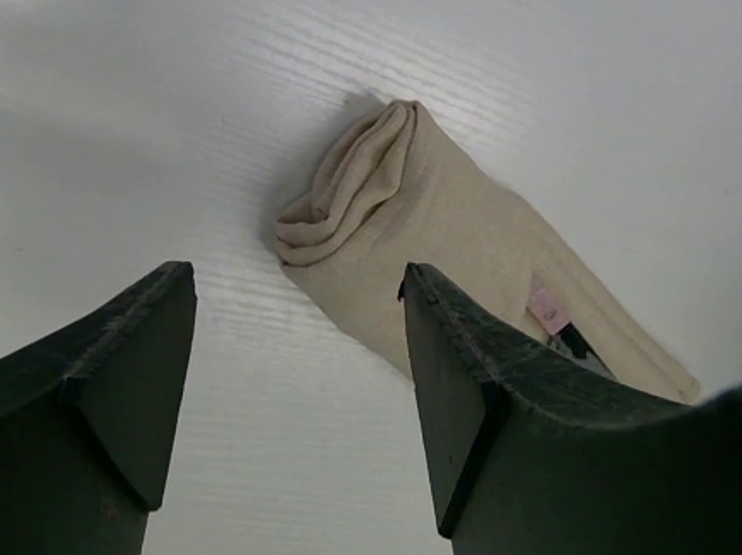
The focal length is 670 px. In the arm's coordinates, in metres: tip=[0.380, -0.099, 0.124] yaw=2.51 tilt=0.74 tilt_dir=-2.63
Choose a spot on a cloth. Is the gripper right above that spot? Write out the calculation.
Cloth: pixel (397, 197)
Going straight down, the gripper lands at: (204, 183)
Gap right in the image ≈ 0.066 m
Gap up in the image ≈ -0.005 m
Image right, in the arm's axes = (cos(yaw), sin(yaw)) = (cos(2.51), sin(2.51)) = (-0.807, 0.590)
Image up, in the arm's axes = (-sin(yaw), cos(yaw)) = (-0.590, -0.807)
Move = gap right × image right + gap up × image up = 0.066 × (-0.807, 0.590) + (-0.005) × (-0.590, -0.807) = (-0.050, 0.043) m
New position = tip + move = (0.380, -0.099) + (-0.050, 0.043) = (0.330, -0.056) m
Length of the move = √((-0.050)² + 0.043²) = 0.066 m
Lined up (within 0.02 m)? 0.066 ≥ 0.02, so no
